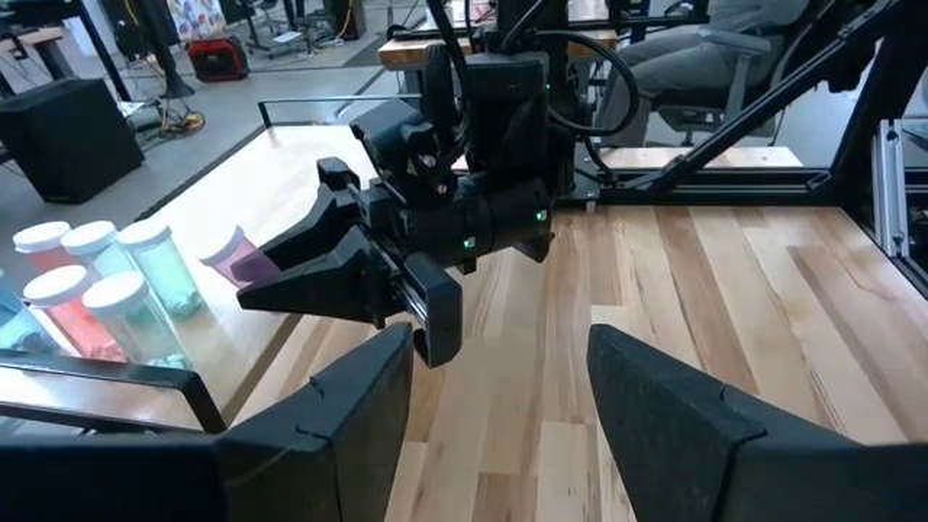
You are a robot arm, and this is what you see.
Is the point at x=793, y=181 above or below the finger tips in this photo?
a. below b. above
b
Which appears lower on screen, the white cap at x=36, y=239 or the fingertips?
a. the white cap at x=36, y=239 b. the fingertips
b
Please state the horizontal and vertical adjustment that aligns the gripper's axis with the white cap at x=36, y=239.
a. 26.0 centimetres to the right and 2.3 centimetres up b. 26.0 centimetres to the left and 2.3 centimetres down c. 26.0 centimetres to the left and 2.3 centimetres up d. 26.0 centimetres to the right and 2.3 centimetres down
b
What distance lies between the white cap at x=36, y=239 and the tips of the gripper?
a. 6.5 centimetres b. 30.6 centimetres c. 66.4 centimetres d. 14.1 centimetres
b
